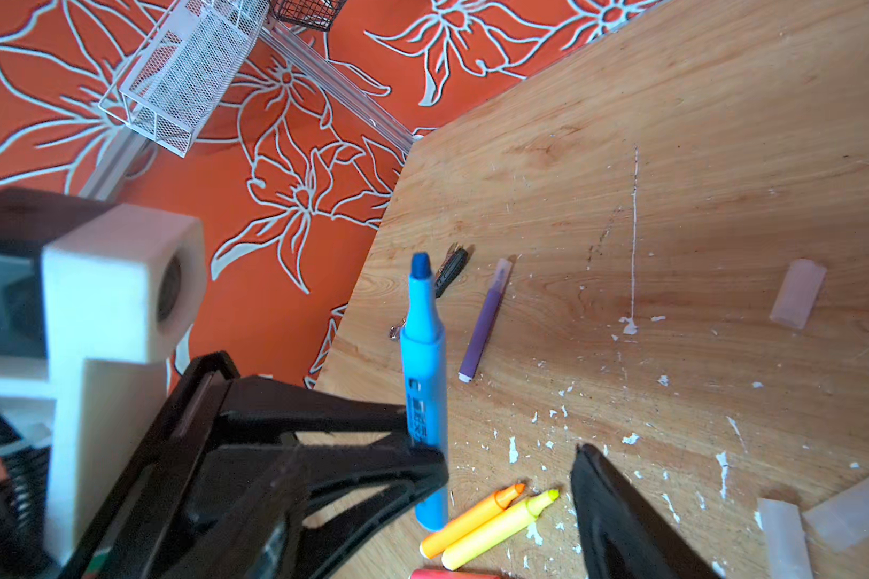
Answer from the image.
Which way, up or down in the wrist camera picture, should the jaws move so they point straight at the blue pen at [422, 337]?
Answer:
Up
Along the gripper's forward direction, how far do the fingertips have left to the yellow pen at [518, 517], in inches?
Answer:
Approximately 3.9 inches
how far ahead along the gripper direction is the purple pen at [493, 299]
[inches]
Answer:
Approximately 10.9 inches
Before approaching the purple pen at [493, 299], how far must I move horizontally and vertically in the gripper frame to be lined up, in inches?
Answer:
2.5 inches right, then 5.2 inches down
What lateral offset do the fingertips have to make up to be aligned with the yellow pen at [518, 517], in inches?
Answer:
2.4 inches right
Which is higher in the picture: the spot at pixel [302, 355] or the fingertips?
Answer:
The spot at pixel [302, 355]
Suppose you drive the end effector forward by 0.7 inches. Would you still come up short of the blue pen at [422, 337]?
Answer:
Yes
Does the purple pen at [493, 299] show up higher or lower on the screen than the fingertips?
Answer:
Higher
